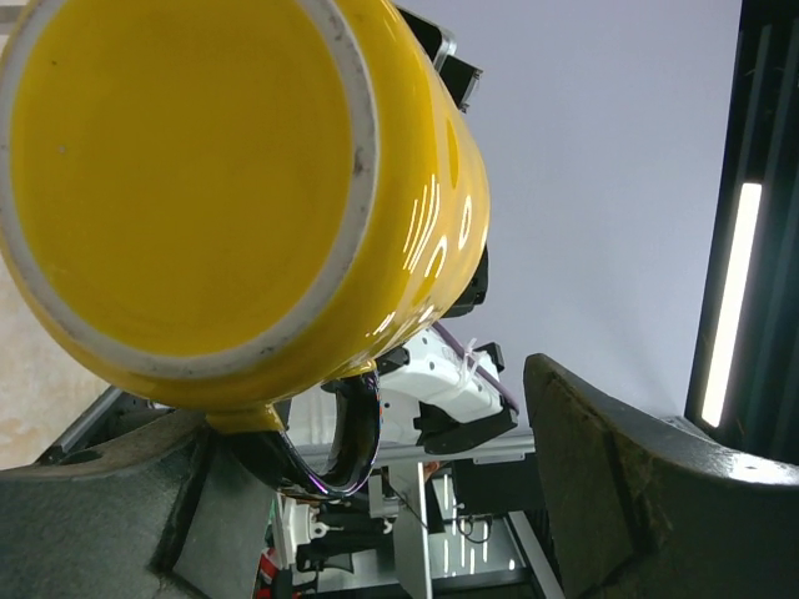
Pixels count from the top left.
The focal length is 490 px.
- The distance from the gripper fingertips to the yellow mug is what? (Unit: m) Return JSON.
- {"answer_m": 0.087}
